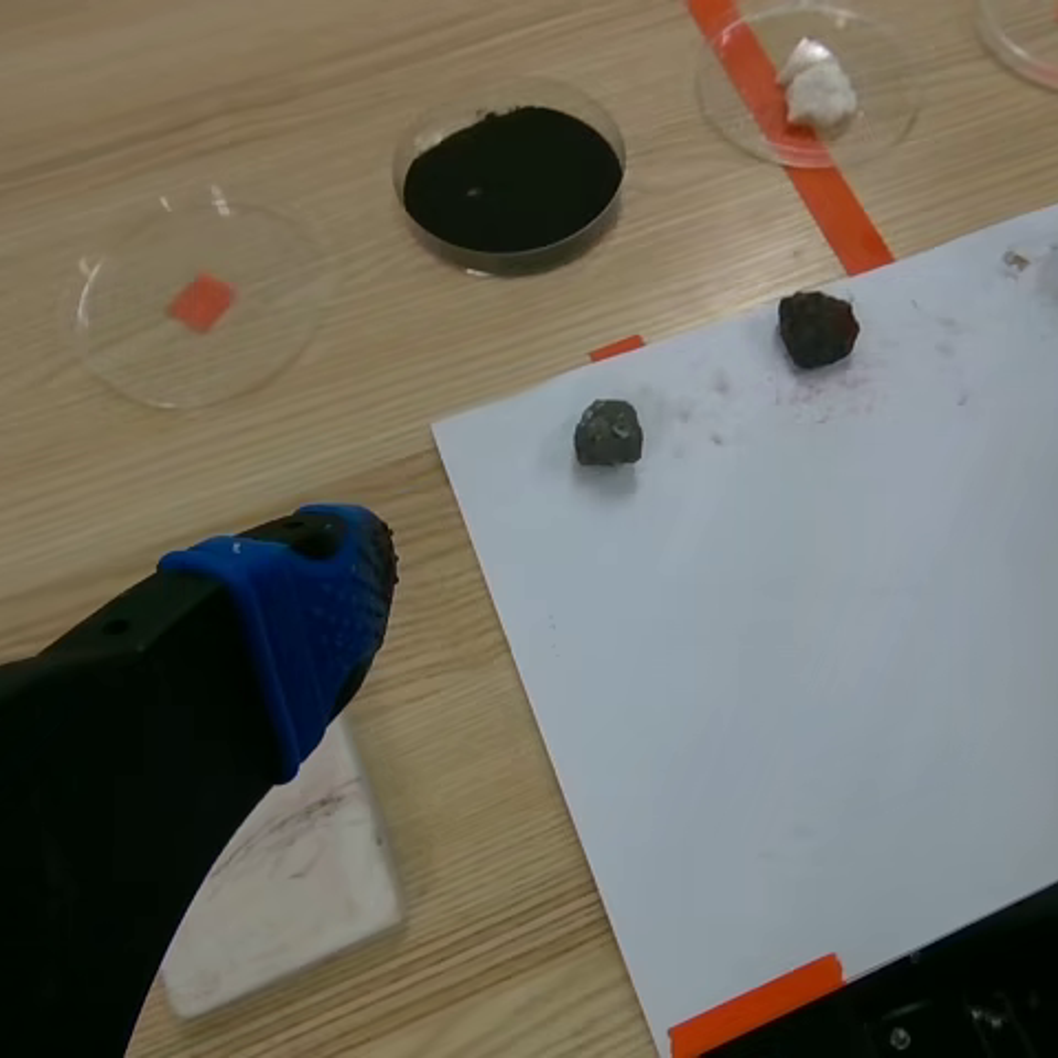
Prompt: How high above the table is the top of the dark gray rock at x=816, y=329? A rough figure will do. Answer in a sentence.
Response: Its top is 18 millimetres up.

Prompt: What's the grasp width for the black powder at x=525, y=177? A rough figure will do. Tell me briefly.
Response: Best guess: 80 millimetres.

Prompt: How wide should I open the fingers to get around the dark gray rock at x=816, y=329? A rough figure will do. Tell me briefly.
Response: About 25 millimetres.

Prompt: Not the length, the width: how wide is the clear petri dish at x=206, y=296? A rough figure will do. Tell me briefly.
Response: Roughly 91 millimetres.

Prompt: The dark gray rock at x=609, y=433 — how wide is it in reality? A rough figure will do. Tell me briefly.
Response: Roughly 22 millimetres.

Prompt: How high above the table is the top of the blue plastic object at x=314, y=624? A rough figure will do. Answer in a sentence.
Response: It reaches 185 millimetres.

